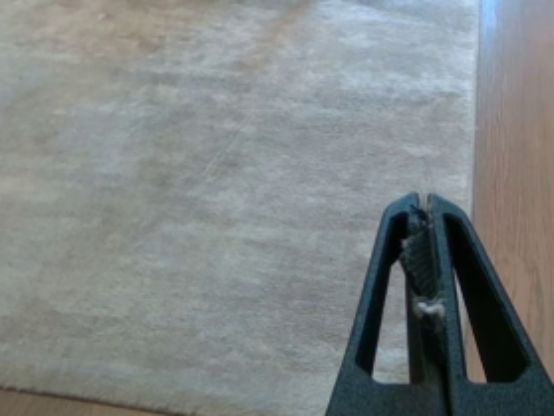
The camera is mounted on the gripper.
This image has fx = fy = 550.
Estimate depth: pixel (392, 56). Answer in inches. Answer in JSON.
{"value_in": 47.6}
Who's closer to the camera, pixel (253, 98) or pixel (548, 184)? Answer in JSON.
{"value": "pixel (548, 184)"}
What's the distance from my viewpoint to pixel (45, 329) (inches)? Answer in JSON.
{"value_in": 33.6}
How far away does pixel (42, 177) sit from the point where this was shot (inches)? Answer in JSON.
{"value_in": 41.3}
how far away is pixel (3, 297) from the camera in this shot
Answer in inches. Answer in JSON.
{"value_in": 35.3}
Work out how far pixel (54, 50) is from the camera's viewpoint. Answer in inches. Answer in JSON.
{"value_in": 50.7}
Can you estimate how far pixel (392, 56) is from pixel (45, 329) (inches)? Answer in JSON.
{"value_in": 33.4}
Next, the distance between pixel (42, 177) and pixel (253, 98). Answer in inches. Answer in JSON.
{"value_in": 16.0}
